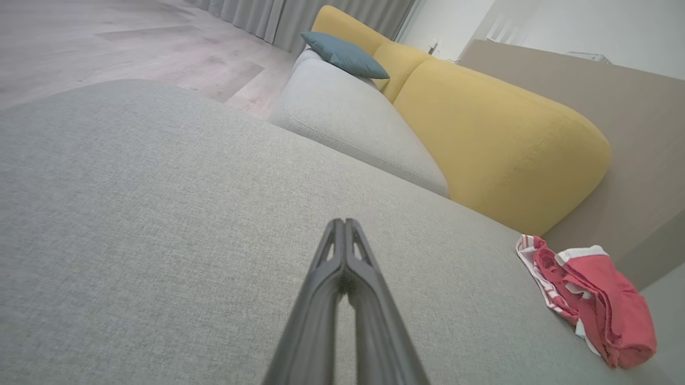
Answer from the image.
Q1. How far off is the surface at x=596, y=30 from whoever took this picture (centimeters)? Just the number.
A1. 118.1

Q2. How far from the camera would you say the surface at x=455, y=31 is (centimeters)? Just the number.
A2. 191.3

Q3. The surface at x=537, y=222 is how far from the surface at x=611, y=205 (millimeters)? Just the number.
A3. 188

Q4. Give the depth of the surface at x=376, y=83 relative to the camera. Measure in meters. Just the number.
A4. 1.917

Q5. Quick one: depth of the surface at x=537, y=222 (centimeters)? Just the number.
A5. 78.0

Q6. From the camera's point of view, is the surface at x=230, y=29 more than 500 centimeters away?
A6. Nope.

